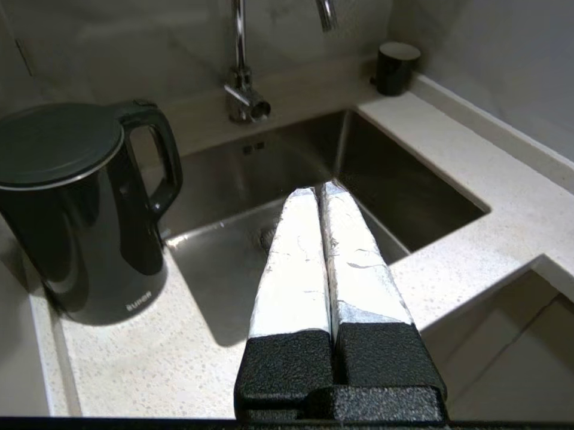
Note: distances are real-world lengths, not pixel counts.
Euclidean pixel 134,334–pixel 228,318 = 11 inches.
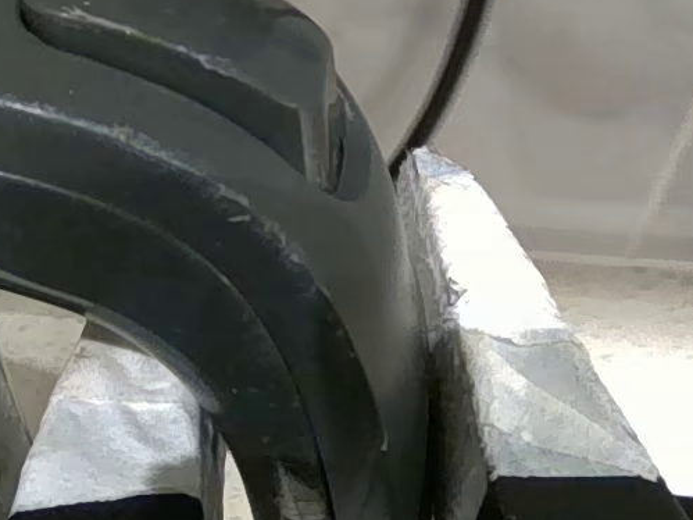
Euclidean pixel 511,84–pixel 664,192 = 3 inches.
